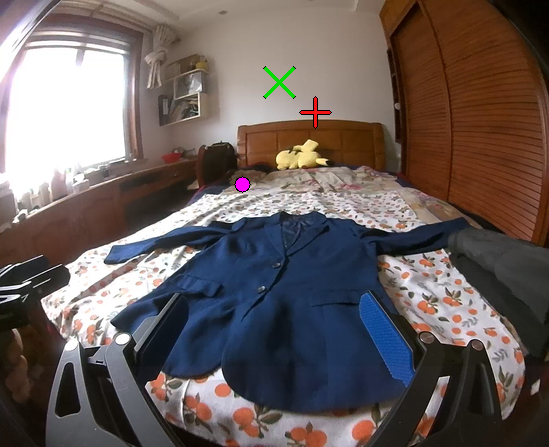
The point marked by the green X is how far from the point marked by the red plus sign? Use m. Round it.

0.5

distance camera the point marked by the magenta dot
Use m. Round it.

1.6

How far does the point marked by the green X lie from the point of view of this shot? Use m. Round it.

1.8

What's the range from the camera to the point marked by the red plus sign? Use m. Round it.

1.9

